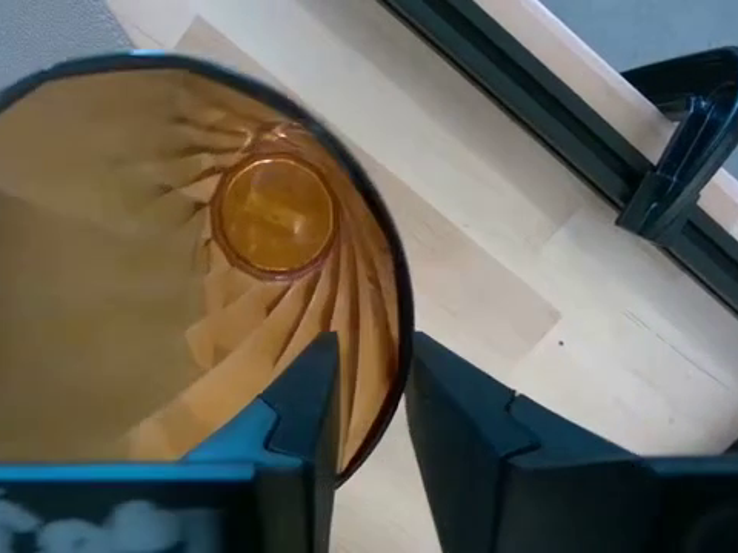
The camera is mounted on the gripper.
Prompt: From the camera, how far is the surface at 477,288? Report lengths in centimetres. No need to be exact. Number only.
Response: 25

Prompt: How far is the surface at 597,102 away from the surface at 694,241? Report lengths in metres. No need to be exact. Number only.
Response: 0.08

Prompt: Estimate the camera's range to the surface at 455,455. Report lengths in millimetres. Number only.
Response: 78

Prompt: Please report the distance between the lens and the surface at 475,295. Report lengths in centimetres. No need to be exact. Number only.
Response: 25

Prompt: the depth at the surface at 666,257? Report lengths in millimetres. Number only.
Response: 246

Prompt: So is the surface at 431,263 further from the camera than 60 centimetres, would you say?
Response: no

